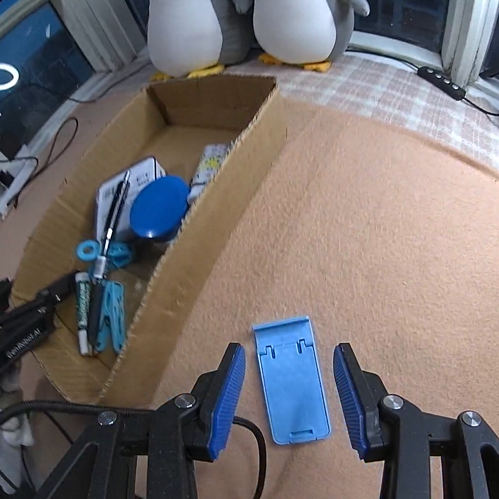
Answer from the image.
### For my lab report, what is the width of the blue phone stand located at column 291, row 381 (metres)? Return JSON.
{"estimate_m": 0.036}

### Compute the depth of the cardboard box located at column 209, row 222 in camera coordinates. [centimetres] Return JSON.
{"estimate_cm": 15.3}

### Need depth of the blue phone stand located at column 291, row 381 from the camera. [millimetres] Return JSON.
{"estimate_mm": 152}

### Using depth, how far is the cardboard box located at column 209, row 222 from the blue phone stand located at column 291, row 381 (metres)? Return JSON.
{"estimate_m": 0.107}

